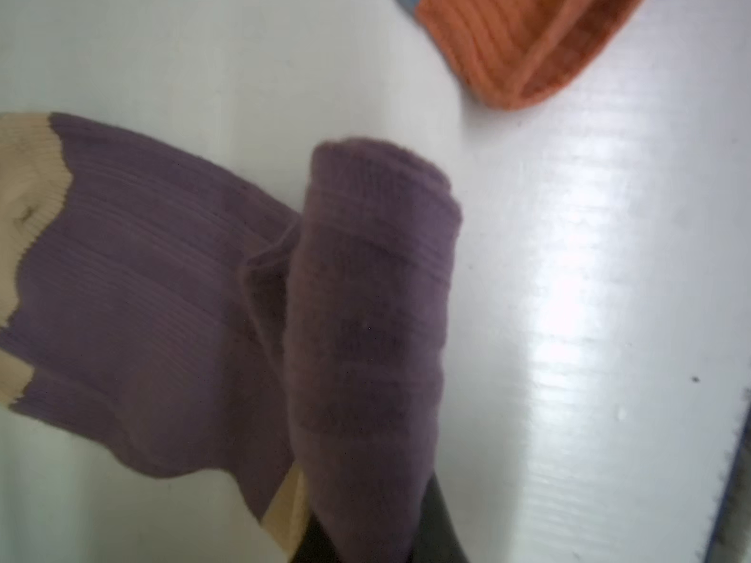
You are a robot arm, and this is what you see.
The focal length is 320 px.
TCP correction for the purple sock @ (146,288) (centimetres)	left by 7.7, then up by 3.7
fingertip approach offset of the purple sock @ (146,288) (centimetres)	3.3
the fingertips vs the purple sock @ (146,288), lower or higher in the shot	lower
